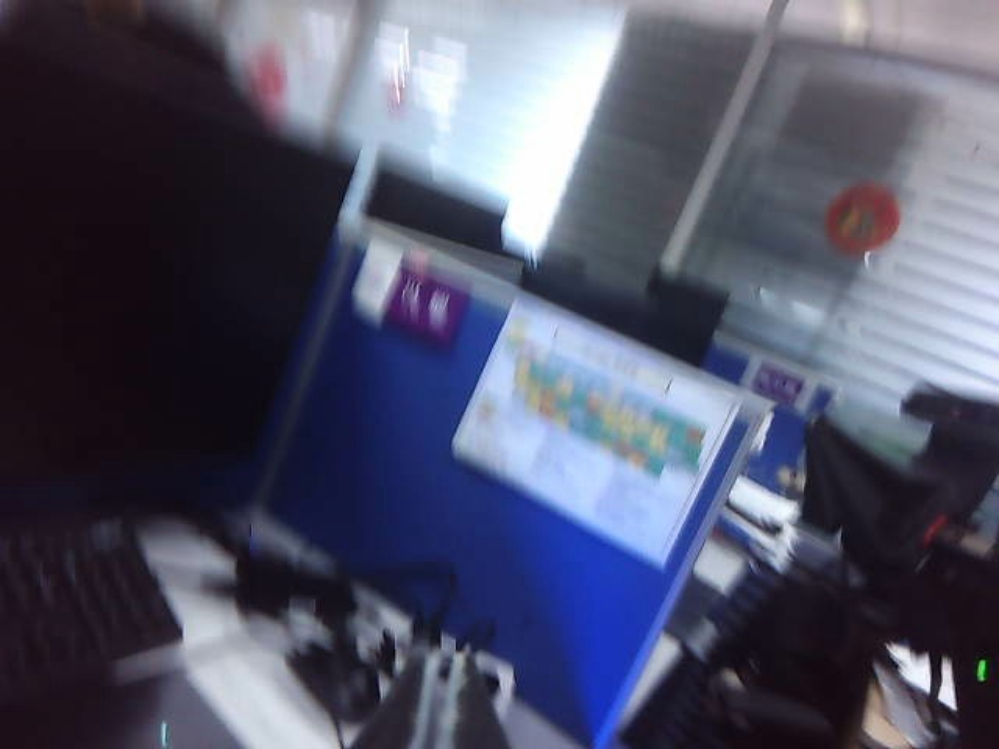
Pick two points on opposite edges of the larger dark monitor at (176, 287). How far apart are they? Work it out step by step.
True size ≈ 34.9 cm
Edge pixels: (176, 77), (176, 461)
Size in the image = 461 - 77 = 384 px
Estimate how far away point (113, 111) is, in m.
0.505
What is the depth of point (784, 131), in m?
2.344
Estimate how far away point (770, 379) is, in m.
2.228
